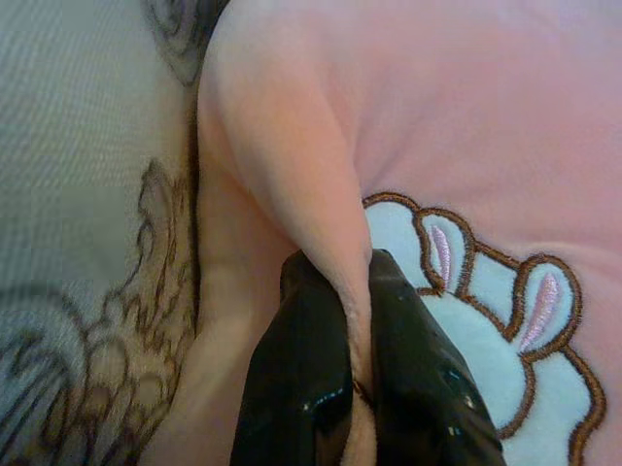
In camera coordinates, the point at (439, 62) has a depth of 113 mm.
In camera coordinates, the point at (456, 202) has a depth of 108 mm.
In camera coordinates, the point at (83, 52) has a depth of 91 mm.
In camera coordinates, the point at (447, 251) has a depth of 103 mm.
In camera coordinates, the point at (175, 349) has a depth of 113 mm.
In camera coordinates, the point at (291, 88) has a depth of 96 mm.
